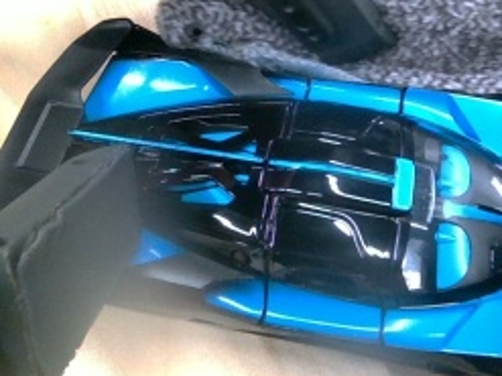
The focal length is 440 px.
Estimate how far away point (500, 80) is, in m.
0.11
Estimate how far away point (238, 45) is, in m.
0.11
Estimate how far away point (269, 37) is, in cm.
11.4
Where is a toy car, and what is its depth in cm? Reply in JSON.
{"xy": [340, 196], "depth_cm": 9.1}
